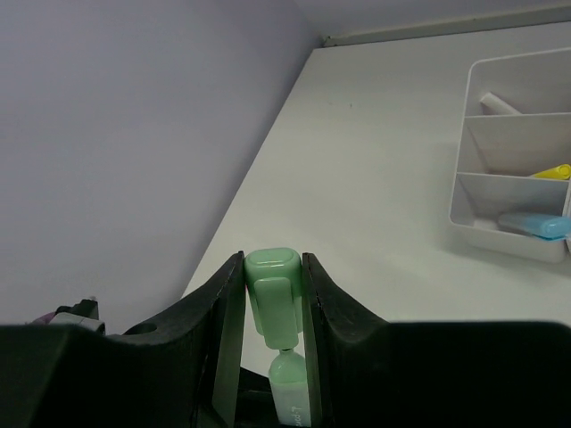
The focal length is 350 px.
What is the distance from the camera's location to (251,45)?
0.682 metres

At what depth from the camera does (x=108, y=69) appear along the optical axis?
542 millimetres

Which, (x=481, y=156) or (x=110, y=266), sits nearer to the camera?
(x=481, y=156)

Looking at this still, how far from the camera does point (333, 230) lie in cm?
53.0

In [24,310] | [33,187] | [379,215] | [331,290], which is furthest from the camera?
[24,310]

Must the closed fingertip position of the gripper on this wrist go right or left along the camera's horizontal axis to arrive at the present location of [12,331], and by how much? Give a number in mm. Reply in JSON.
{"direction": "left", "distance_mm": 21}

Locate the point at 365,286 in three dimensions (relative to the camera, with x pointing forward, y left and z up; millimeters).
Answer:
(461, -102, -92)

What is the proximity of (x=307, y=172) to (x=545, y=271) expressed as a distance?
0.373 metres

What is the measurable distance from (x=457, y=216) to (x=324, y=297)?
318 mm

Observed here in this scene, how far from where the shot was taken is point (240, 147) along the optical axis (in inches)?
28.68

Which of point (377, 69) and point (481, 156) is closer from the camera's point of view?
point (481, 156)

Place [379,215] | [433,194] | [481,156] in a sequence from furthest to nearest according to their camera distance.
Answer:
[379,215] → [433,194] → [481,156]

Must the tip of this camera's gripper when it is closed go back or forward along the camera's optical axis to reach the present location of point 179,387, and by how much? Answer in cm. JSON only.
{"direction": "back", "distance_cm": 9.2}

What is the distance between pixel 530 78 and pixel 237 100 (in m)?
0.505

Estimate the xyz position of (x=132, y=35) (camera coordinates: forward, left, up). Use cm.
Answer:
(55.1, 24.4, 28.7)

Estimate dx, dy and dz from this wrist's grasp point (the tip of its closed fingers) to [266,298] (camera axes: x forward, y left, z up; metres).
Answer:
(-0.008, 0.003, -0.014)

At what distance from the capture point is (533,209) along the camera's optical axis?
34.2 cm

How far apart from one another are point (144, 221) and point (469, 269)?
53.3cm

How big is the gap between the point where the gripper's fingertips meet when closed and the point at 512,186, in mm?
281

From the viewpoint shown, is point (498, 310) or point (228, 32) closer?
point (498, 310)

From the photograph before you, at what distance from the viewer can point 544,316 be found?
332 millimetres

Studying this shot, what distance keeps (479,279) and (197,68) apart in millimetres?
558

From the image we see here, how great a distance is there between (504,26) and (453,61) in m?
0.077

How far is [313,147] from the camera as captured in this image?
0.631m

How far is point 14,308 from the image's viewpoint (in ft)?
1.806

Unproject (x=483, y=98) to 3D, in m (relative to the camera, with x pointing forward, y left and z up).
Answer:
(0.357, -0.200, 0.121)

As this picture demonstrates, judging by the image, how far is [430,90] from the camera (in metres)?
0.519
